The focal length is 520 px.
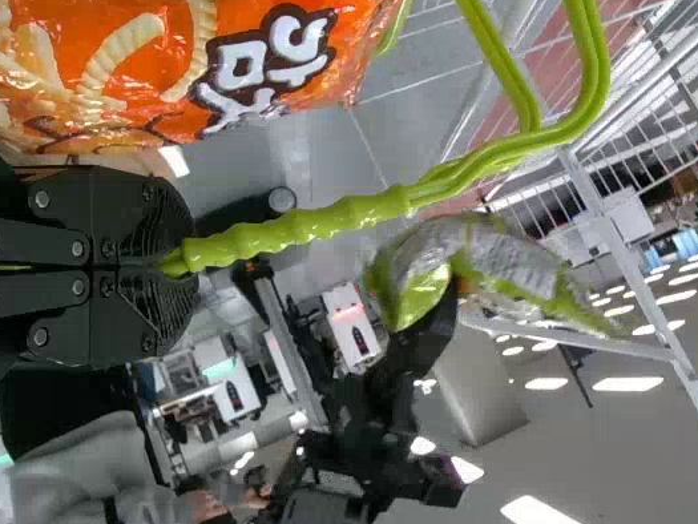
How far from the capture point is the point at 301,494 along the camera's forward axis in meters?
0.459

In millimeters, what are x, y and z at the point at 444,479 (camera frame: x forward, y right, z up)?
(495, 92, -209)

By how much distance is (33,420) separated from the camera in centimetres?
143.9

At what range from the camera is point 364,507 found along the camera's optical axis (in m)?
0.491

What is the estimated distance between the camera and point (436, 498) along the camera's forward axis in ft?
1.615

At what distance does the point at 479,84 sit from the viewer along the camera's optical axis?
0.385 m

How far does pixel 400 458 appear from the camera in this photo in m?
0.446

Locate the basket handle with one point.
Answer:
[310,228]

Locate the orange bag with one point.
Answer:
[150,47]

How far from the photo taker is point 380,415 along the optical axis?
435 millimetres

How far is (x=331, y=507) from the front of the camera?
47.4 centimetres

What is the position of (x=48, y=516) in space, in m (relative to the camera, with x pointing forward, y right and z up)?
(1.365, -0.771, -0.656)

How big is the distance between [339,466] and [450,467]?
0.433 feet
